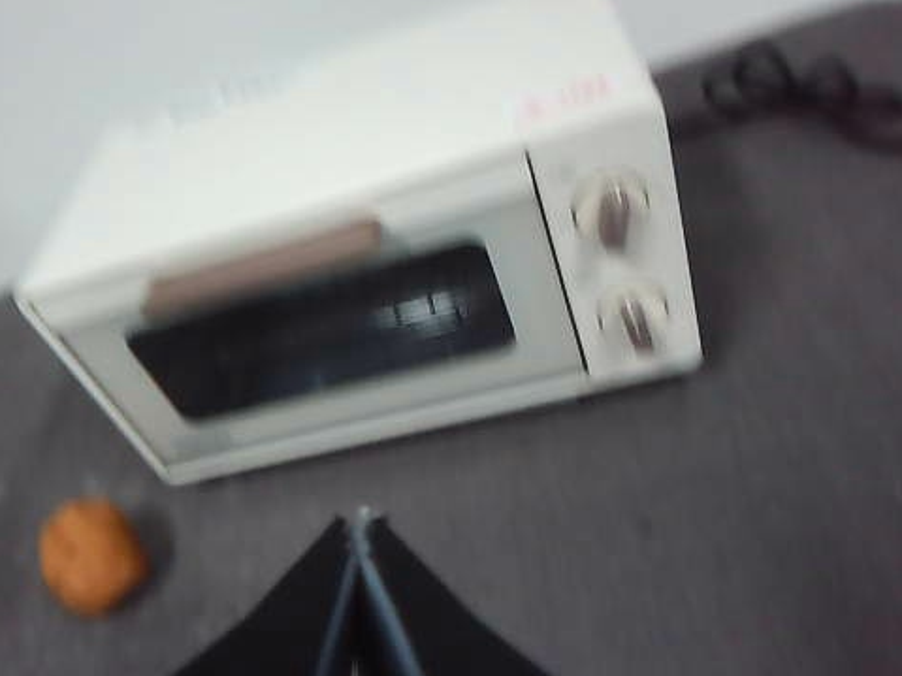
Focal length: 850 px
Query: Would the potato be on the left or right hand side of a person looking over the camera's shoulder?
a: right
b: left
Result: b
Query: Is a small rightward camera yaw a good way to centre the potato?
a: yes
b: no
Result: b
